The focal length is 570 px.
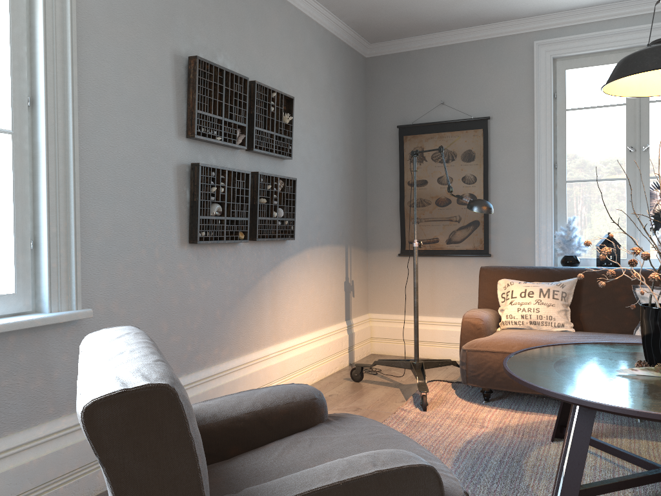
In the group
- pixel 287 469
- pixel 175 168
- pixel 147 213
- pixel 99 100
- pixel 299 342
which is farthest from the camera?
pixel 299 342

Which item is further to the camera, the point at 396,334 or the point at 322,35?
the point at 396,334

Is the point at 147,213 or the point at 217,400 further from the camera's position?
the point at 147,213

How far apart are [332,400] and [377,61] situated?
301 centimetres

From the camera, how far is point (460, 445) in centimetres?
277

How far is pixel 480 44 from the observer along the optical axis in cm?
469

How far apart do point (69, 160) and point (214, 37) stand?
1.26 metres

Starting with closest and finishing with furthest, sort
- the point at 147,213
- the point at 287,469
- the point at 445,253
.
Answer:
the point at 287,469 → the point at 147,213 → the point at 445,253

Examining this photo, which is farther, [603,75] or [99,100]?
[603,75]

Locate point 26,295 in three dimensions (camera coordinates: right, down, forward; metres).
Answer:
(-1.15, 0.19, 2.17)

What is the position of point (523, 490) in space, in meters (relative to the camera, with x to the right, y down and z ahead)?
(0.78, 1.00, 2.33)

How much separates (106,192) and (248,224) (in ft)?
3.29

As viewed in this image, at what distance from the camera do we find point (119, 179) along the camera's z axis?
2.54 metres

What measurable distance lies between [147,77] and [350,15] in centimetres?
218

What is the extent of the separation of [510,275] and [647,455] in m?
1.57

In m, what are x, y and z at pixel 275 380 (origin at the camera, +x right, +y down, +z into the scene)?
(-0.35, 0.87, 3.65)

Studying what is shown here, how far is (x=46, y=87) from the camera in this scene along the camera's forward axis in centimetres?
220

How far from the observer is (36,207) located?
7.27ft

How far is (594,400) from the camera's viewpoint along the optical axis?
1954 millimetres

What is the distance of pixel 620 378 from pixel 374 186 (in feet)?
10.4

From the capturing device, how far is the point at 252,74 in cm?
350

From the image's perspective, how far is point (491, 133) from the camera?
4669 millimetres

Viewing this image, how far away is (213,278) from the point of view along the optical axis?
10.3 feet
